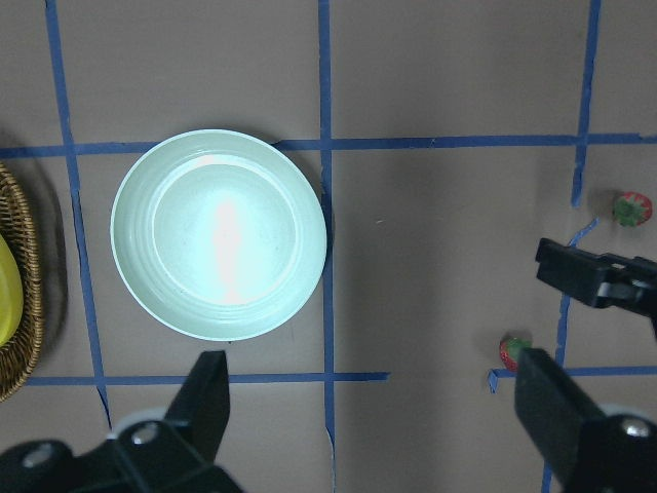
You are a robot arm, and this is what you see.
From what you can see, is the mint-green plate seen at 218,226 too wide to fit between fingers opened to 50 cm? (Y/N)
N
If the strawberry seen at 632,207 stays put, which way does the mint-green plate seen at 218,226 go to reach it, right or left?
right
